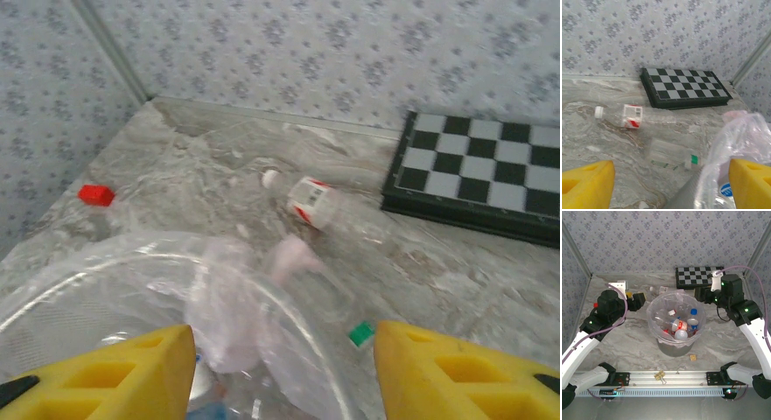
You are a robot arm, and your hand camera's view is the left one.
Is the green cap at (359, 334) still farther away than 10 centimetres along the line the tool tip is pointing? (Y/N) Y.
Do I correct left or right to get aligned with the green cap at (359, 334)? right
